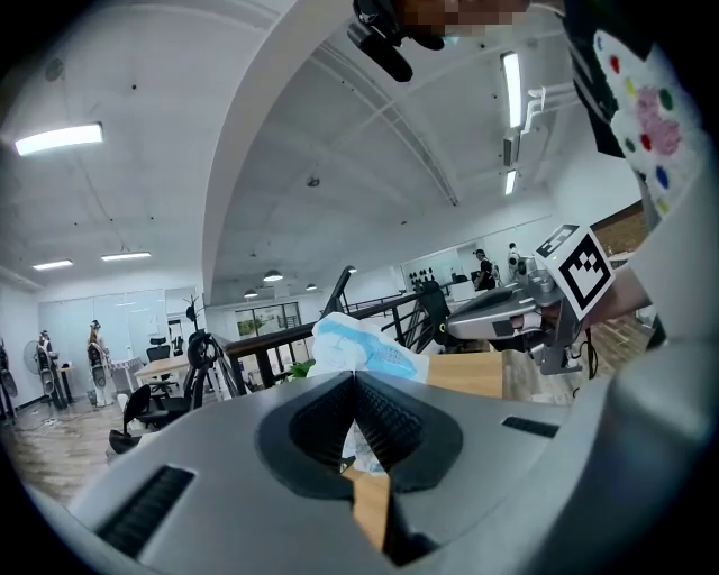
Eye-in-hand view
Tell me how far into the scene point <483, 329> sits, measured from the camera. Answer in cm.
approximately 16.1 centimetres

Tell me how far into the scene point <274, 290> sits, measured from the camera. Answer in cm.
approximately 595.5 centimetres

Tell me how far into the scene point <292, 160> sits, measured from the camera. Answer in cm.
approximately 239.7 centimetres

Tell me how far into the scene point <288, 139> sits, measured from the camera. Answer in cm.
approximately 197.7 centimetres

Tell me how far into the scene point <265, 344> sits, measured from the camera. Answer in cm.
approximately 81.2 centimetres

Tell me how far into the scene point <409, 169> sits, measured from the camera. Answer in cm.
approximately 324.8 centimetres

